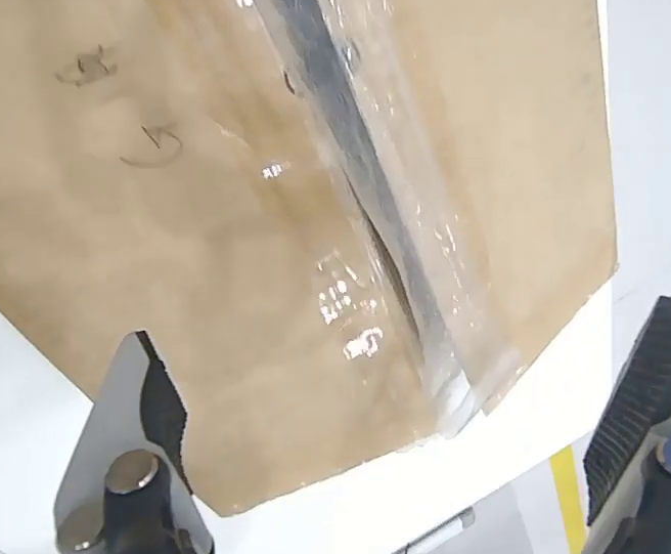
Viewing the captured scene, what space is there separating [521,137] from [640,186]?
4.317 ft

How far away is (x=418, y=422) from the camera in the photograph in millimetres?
216

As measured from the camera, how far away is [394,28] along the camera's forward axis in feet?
0.50

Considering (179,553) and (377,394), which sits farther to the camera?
(377,394)

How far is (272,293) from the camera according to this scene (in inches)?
7.17

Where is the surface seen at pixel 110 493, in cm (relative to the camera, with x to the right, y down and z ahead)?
(-3.6, 3.5, 8.5)

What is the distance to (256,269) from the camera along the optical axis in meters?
0.18

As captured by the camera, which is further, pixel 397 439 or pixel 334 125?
pixel 397 439

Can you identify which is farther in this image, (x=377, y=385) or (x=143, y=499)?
(x=377, y=385)

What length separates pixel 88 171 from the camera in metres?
0.16

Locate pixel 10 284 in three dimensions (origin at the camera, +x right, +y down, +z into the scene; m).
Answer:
(-0.100, 0.003, 0.167)

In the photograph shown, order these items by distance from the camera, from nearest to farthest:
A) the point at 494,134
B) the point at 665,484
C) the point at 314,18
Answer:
the point at 665,484, the point at 314,18, the point at 494,134

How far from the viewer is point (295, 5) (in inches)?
5.66

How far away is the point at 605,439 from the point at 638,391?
0.01m

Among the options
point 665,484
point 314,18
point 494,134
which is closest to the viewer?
point 665,484

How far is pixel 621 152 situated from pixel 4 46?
135.2 cm

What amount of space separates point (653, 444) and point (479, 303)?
13.7cm

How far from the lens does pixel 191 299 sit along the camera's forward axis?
0.18 meters

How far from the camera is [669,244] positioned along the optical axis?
4.514 ft

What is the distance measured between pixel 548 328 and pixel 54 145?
0.712 feet

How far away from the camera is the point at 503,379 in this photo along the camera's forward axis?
0.773 feet

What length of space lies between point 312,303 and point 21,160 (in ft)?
0.32

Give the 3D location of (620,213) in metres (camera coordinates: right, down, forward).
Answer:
(0.782, -0.165, 1.270)
